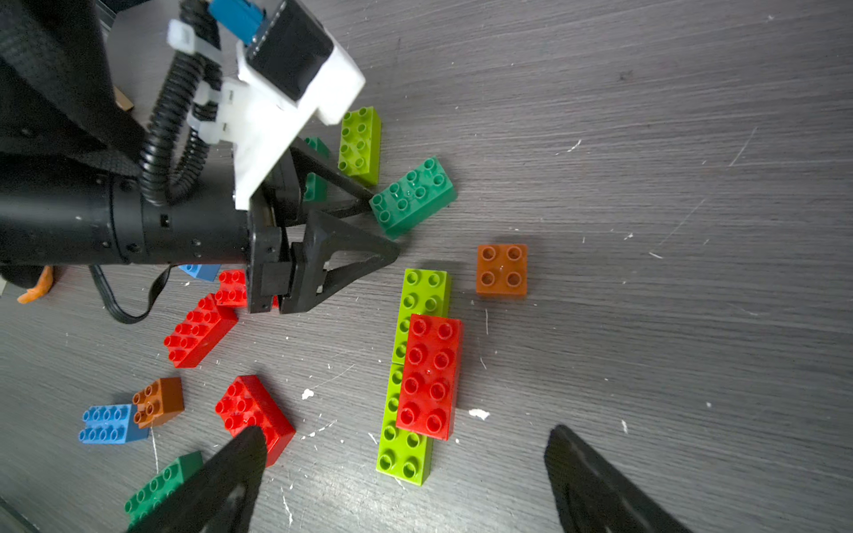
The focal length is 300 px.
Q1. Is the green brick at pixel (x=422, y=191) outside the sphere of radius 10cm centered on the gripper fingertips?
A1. yes

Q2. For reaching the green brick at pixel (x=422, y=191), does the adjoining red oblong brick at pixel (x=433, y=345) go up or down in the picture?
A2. up

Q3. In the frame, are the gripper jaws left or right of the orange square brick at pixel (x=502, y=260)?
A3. left

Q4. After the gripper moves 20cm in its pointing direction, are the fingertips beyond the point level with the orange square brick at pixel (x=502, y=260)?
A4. yes

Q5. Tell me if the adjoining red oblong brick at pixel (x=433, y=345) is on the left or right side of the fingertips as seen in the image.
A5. right

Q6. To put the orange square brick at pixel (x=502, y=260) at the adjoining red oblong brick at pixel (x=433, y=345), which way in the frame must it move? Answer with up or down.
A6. down

